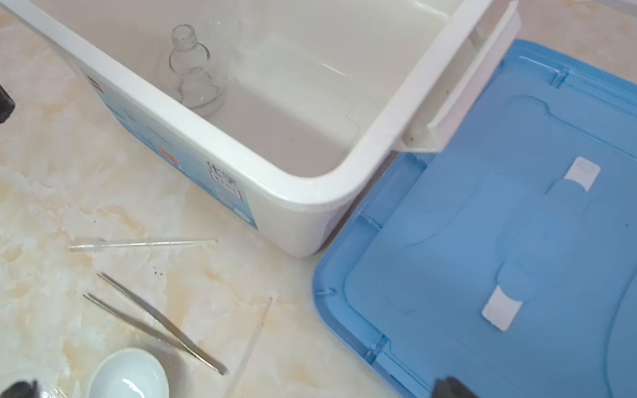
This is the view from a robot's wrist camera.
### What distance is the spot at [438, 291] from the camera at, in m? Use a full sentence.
The camera is separated from the spot at [438, 291] by 0.349 meters.

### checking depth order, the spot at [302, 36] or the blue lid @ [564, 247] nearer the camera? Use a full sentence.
Depth-wise, of the spot at [302, 36] and the blue lid @ [564, 247], the nearer is the blue lid @ [564, 247].

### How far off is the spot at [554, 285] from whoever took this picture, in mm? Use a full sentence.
The distance between the lens and the spot at [554, 285] is 357 millimeters.

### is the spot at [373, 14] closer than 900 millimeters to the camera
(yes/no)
Yes.

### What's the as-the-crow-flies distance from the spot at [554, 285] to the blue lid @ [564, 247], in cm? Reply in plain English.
Straight-line distance, the spot at [554, 285] to the blue lid @ [564, 247]: 3.1 centimeters.

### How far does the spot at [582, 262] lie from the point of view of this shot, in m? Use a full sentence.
Along the camera's viewing axis, the spot at [582, 262] is 0.365 meters out.

